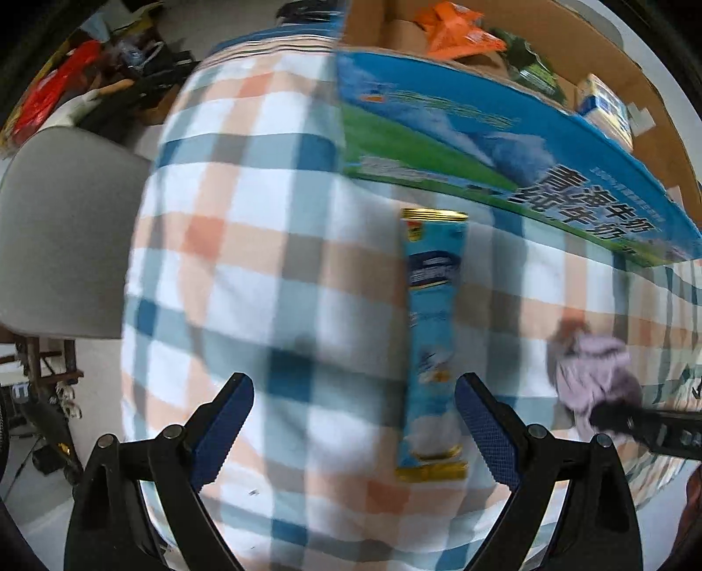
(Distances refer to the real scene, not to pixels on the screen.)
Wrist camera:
> how far the point at (493,222) from the point at (363,442)
approx 16.8 cm
> What depth does the camera see the point at (177,114) at?
Approximately 17.7 cm.
> Is the gap between the camera and the point at (281,240) smaller than 10 cm?
No.
> Please tell me the depth of the point at (363,442) as seen from the camera.
Roughly 15.0 cm.
